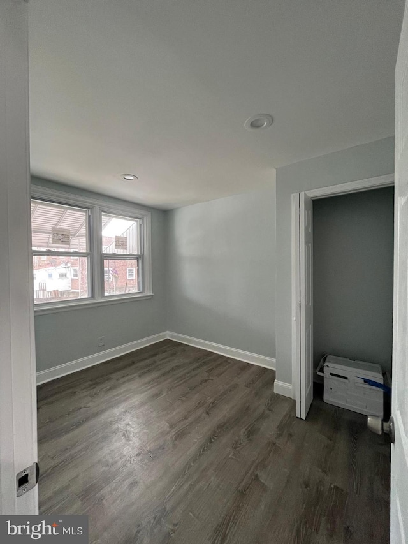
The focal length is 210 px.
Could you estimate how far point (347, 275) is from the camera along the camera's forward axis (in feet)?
7.83

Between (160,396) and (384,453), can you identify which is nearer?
(384,453)

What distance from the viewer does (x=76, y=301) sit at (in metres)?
2.94

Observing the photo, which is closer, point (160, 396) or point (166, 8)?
point (166, 8)

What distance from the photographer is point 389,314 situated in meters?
2.18

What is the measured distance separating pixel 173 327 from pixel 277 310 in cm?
235

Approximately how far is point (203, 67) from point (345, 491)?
2597mm

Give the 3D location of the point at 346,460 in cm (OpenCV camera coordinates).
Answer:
(102, 135, 154)

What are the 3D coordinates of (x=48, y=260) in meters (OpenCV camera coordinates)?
(-1.97, -0.15, 2.72)

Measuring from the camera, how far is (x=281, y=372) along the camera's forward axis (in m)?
2.35

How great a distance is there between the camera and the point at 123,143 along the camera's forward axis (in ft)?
6.00

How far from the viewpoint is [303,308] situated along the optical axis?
1.89 meters

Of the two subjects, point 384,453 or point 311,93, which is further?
point 384,453

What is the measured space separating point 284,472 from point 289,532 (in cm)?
33

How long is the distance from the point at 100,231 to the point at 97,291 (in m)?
0.90

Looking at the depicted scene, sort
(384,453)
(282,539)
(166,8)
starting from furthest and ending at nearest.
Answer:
(384,453) > (282,539) > (166,8)

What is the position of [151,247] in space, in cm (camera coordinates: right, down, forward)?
(-96, -45, 393)

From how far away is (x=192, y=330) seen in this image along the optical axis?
3.84 metres

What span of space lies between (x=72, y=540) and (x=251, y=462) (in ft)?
3.62

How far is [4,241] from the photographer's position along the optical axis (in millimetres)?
522

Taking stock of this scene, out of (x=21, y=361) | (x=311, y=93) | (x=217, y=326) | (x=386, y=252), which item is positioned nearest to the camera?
(x=21, y=361)

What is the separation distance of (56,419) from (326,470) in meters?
2.24

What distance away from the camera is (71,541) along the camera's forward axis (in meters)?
0.96
